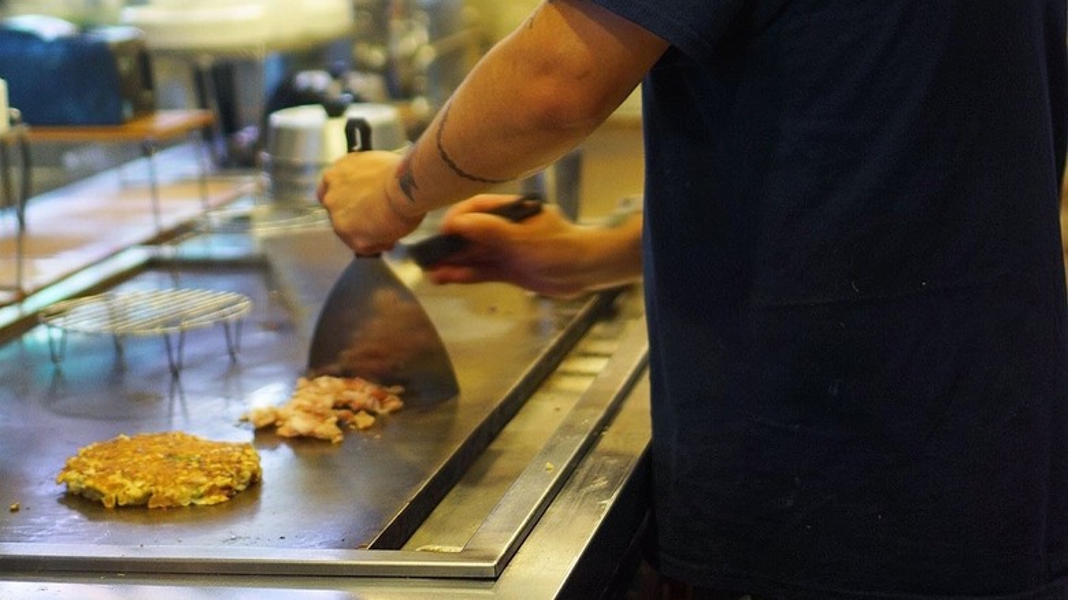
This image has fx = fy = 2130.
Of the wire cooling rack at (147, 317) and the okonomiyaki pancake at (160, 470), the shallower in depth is the okonomiyaki pancake.
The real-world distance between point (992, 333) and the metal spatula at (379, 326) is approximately 2ft.
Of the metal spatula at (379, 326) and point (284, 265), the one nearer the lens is the metal spatula at (379, 326).
